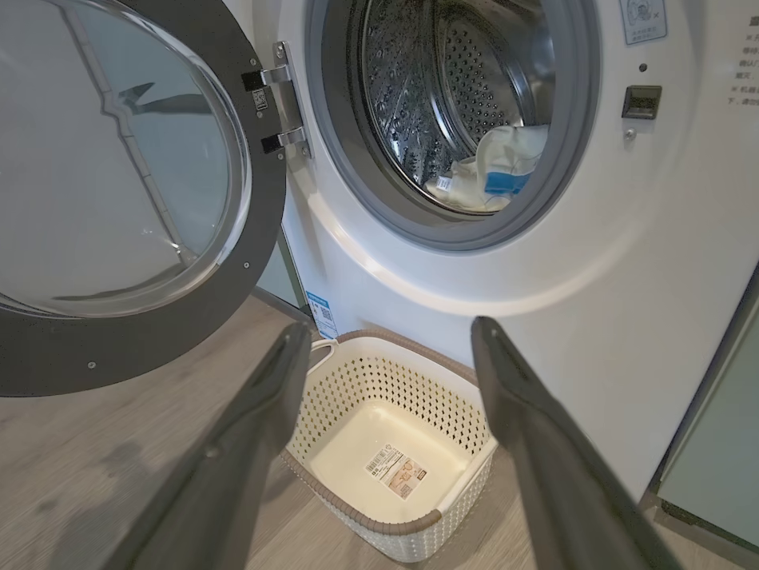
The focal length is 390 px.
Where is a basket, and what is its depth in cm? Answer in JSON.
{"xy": [391, 447], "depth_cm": 58.7}
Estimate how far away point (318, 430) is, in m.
0.602
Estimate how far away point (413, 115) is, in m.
0.629
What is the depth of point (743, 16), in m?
0.190
